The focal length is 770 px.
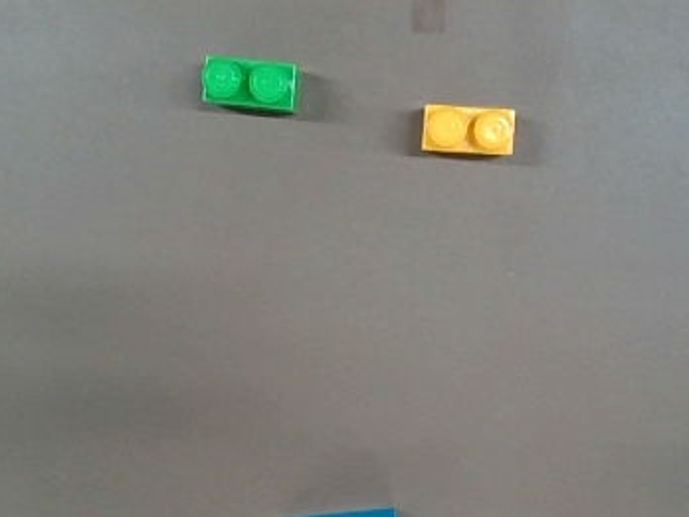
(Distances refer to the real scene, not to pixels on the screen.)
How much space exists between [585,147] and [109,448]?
432 mm

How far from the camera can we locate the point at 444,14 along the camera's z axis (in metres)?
0.56

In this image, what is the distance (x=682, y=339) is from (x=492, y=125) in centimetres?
22.2

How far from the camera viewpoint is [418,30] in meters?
0.56

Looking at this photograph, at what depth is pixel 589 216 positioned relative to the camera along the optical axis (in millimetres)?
566

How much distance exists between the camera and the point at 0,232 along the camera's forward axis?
59.0 centimetres

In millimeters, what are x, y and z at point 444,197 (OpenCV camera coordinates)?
(74, -45, 570)

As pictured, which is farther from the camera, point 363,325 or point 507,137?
point 363,325

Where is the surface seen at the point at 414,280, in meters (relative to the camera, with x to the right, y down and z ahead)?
(0.053, 0.017, 0.578)

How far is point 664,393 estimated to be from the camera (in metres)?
0.58

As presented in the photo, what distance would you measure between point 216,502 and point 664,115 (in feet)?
1.48

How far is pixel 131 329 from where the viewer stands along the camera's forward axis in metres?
0.59

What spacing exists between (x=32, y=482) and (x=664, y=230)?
529 mm

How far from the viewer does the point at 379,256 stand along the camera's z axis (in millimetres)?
578

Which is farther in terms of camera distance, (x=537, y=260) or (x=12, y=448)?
(x=12, y=448)

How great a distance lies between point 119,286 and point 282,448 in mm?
177

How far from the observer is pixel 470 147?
531mm

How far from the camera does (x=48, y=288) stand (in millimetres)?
593

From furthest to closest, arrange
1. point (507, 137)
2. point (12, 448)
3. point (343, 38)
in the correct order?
point (12, 448) → point (343, 38) → point (507, 137)

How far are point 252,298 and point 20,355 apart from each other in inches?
7.44

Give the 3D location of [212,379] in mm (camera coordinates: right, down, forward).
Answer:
(-102, 94, 595)

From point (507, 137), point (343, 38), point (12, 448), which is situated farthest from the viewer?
point (12, 448)
